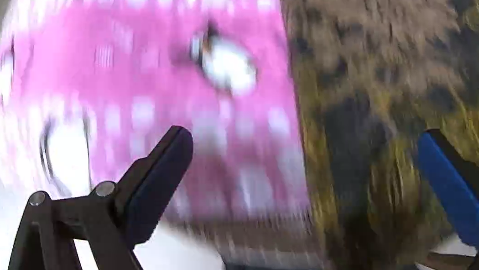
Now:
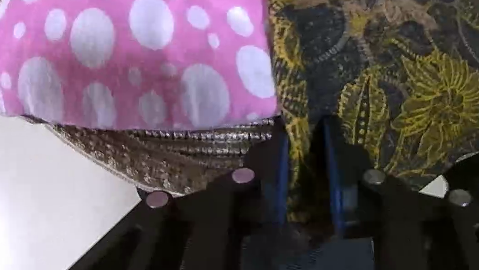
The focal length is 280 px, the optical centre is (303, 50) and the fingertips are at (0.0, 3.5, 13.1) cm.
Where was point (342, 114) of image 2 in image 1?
[372, 192]
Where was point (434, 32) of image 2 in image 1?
[461, 90]
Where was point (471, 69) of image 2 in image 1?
out of view
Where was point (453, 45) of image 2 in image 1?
out of view
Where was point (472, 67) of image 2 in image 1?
out of view
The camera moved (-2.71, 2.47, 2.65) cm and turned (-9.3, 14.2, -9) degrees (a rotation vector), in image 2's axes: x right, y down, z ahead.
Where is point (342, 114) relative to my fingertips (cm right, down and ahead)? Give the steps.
Same point in image 1: (372, 192)
Lens distortion: too large to triangulate
Depth ~ 12.8 cm
Right of the camera = (x - centre x) * depth / focal length = (342 - 303) * 12.8 / 280 = 1.8 cm
Down from the camera = (y - centre y) * depth / focal length = (114 - 50) * 12.8 / 280 = 2.9 cm
From the fingertips = (right, down, depth) - fingertips = (1.8, 2.9, 12.8) - (0.0, 3.5, 13.1) = (1.8, -0.6, -0.3) cm
Is that point where the fingertips would close? yes
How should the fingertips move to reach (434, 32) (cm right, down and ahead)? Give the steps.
Same point in image 1: (461, 90)
Lens distortion: too large to triangulate
Depth ~ 18.2 cm
Right of the camera ~ 9.2 cm
Down from the camera ~ -1.3 cm
From the fingertips = (right, down, depth) - fingertips = (9.2, -1.3, 18.2) - (0.0, 3.5, 13.1) = (9.2, -4.8, 5.1) cm
Is that point where the fingertips would close? no
